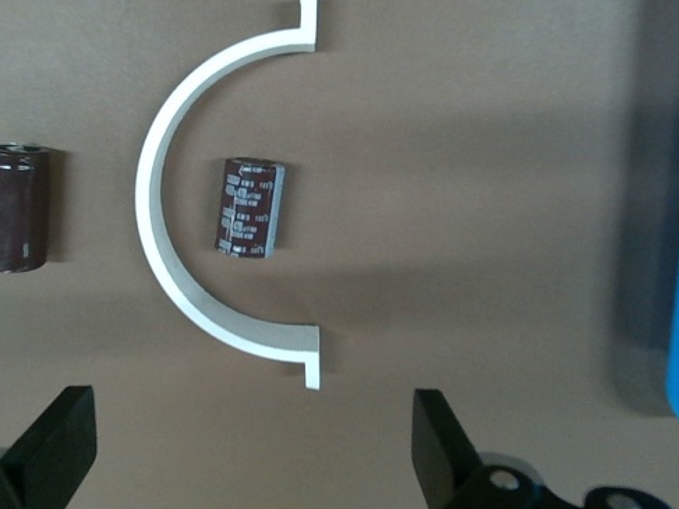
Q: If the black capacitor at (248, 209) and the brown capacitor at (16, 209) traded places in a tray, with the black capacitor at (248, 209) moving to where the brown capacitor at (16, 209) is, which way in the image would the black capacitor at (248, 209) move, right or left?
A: Left.
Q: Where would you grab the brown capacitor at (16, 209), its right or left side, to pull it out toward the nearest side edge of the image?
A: Left.
